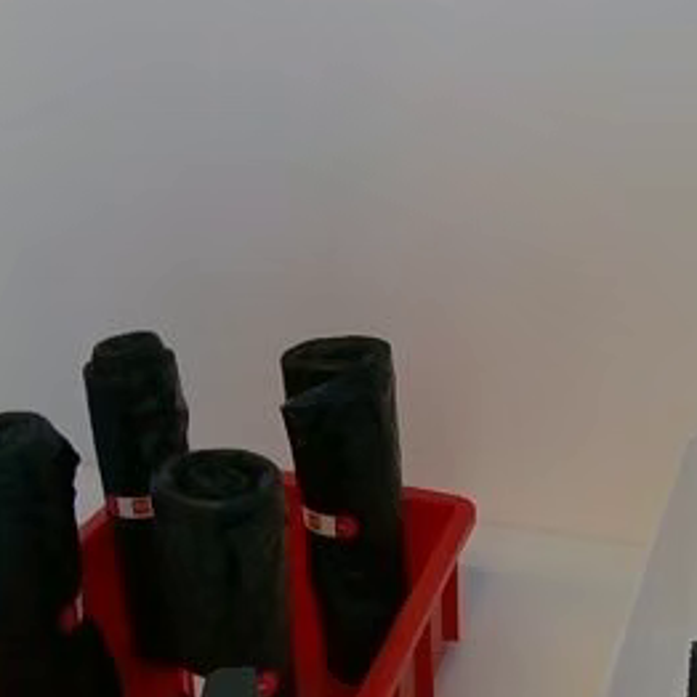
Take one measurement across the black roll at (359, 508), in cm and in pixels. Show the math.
Actual size ≈ 4.1 cm
Edge pixels: (304, 513), (400, 505)
Size in the image = √((400 − 304)² + (513 − 505)²) = 96 px
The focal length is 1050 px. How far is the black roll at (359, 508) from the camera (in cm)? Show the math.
Depth = focal length × actual size ÷ size in the image = 1050 × 4.1 ÷ 96 = 44.8 cm
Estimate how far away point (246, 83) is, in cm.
56.6
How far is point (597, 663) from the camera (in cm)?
50.6
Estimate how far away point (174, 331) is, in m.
0.64
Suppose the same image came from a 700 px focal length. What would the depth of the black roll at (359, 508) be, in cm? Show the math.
Depth = focal length × actual size ÷ size in the image = 700 × 4.1 ÷ 96 = 29.9 cm
